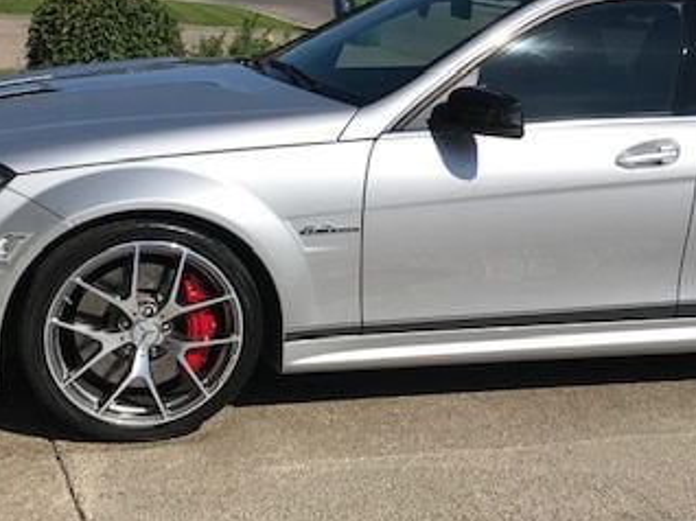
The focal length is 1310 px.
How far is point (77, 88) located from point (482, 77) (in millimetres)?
1482

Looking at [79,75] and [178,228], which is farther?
[79,75]

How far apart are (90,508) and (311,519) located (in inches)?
25.2

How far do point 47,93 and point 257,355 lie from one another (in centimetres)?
128

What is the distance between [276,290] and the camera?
4318mm

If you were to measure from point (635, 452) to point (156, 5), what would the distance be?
20.5 ft

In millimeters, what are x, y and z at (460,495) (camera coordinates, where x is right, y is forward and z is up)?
(352, 4065, -734)

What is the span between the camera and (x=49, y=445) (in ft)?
14.1

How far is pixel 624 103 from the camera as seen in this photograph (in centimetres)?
468

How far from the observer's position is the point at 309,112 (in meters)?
4.41

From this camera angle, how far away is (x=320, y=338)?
4.41m

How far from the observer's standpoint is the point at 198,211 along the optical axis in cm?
415

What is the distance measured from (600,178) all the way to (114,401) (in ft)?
5.95

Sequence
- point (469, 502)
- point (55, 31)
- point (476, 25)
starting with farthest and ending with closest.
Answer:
point (55, 31) → point (476, 25) → point (469, 502)

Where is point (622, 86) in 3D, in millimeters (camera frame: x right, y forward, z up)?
(1003, 4708, 636)

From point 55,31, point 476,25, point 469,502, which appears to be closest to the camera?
point 469,502

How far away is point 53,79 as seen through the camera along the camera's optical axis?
506cm

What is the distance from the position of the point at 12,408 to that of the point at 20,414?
67mm

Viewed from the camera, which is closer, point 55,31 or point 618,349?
point 618,349

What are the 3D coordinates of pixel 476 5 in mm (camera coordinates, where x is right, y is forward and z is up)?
(489, 4965, 975)

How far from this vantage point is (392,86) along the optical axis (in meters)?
4.57

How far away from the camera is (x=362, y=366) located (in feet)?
14.7

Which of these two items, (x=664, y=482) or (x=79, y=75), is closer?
(x=664, y=482)
